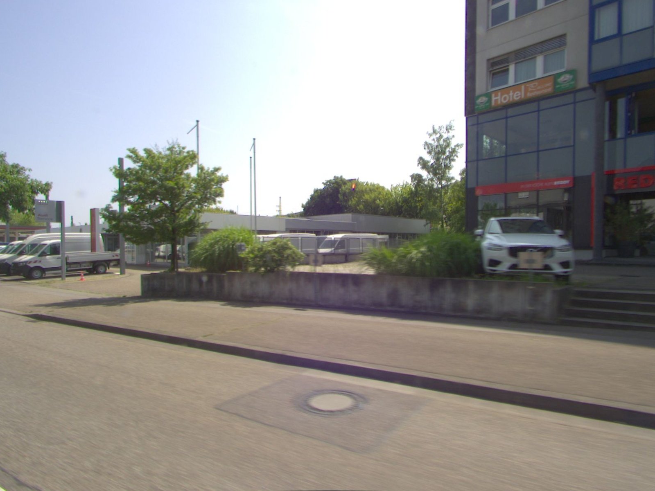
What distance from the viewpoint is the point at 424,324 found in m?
7.78

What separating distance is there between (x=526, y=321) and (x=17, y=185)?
88.6ft

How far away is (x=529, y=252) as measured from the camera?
853 cm

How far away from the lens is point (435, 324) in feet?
25.4

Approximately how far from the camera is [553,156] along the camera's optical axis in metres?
18.7

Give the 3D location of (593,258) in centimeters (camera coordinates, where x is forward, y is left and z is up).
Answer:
(1757, -1167, -55)

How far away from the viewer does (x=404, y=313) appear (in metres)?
9.15

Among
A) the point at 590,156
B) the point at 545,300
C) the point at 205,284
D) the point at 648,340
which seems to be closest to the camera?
the point at 648,340

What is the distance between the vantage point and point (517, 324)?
7.66 m

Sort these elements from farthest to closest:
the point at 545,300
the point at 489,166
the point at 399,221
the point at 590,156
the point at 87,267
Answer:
the point at 399,221 > the point at 87,267 > the point at 489,166 > the point at 590,156 > the point at 545,300

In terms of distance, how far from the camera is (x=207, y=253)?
13.3 m

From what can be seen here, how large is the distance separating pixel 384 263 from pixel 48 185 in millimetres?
25426

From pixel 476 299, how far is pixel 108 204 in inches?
460

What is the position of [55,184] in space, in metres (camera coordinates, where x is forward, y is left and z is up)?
(26.12, 17.61, 3.81)

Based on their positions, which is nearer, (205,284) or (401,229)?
(205,284)

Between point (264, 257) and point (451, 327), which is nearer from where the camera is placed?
point (451, 327)

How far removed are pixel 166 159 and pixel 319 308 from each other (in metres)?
7.90

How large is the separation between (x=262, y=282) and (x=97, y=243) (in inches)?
933

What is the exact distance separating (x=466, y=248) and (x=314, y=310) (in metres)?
4.04

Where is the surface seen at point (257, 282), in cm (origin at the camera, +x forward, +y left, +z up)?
(1178, 205, -105)

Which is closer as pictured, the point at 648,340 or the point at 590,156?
the point at 648,340

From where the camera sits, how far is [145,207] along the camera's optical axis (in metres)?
16.2

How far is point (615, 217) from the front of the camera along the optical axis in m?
17.5
